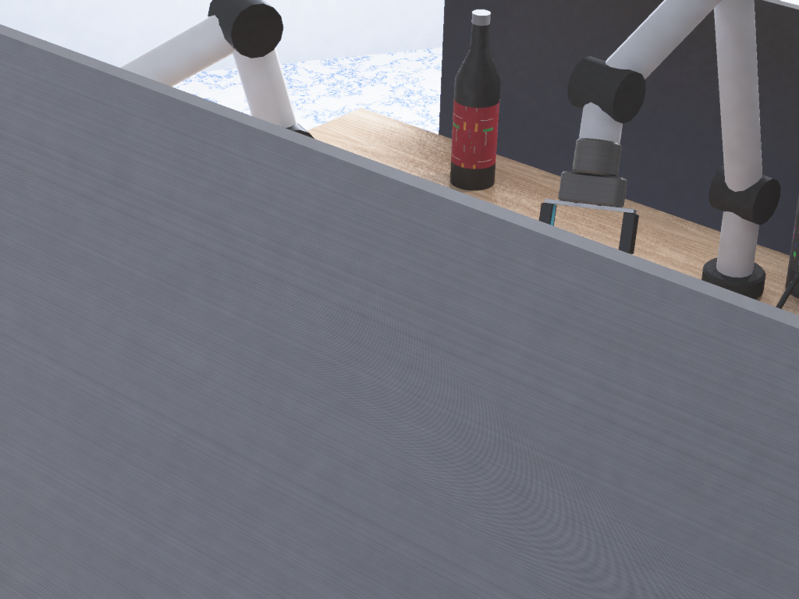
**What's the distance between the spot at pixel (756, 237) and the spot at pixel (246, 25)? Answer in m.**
0.82 m.

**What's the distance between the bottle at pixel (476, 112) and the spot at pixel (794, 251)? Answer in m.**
0.58 m.

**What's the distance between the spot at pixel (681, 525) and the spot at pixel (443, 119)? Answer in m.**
2.05 m.

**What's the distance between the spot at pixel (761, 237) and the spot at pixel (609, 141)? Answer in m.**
0.87 m.

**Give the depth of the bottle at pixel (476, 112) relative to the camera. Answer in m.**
2.97 m.

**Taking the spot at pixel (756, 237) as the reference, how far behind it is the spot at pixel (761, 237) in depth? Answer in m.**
0.50 m.

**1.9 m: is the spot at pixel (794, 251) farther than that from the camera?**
Yes.

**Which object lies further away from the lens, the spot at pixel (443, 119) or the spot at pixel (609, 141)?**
The spot at pixel (443, 119).

